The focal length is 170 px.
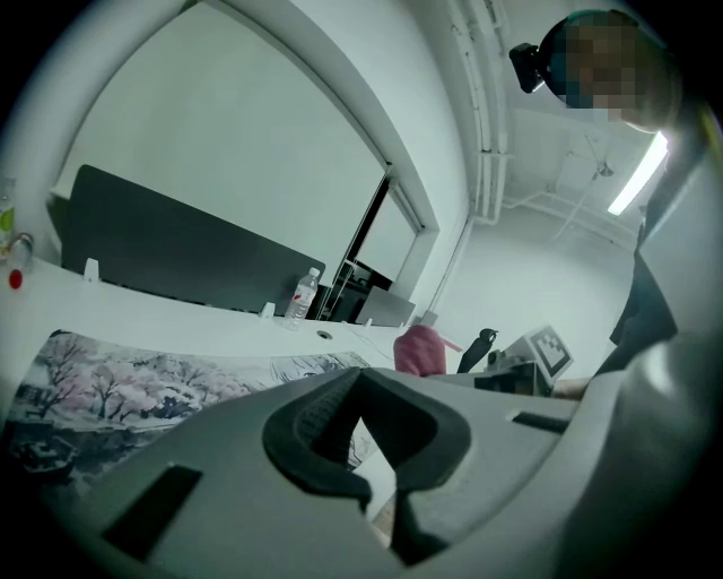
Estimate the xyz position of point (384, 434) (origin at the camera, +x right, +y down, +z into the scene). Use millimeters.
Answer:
(13, 85, 80)

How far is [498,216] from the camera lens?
2215 millimetres

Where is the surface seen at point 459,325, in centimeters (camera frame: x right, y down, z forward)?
(149.9, 58.1, 238.8)

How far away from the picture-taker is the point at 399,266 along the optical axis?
166.1cm

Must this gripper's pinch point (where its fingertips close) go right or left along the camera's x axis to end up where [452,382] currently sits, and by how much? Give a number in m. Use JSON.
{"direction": "right", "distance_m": 0.084}

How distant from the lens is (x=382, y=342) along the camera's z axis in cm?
91.0

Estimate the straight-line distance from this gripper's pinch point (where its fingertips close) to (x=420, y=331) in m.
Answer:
0.11

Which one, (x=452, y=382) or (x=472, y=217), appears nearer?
(x=452, y=382)

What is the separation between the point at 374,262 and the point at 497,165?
6.896 feet

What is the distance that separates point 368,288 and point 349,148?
44.76 inches

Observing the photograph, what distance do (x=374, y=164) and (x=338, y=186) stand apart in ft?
1.00

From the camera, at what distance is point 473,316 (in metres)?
2.30

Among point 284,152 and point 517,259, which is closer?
point 284,152

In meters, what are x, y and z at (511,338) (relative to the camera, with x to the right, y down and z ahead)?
(2.174, 0.748, 1.962)

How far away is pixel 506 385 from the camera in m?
0.13

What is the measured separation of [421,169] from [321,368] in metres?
1.25

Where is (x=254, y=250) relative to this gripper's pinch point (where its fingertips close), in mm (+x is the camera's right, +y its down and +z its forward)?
(-314, -159, 325)

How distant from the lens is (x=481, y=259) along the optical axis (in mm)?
2363

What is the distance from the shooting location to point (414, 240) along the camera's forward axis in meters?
1.70

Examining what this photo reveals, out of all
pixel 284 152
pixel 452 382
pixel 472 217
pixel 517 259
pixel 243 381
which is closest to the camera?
pixel 452 382

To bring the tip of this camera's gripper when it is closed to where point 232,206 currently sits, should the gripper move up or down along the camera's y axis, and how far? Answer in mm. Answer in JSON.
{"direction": "up", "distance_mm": 336}

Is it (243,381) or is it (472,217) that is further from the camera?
(472,217)

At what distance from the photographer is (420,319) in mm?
2272

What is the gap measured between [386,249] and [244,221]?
1.07 meters

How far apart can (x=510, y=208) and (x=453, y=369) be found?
2.93m

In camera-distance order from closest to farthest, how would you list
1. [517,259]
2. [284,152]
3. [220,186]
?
[220,186]
[284,152]
[517,259]

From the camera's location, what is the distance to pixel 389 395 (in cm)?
7.8
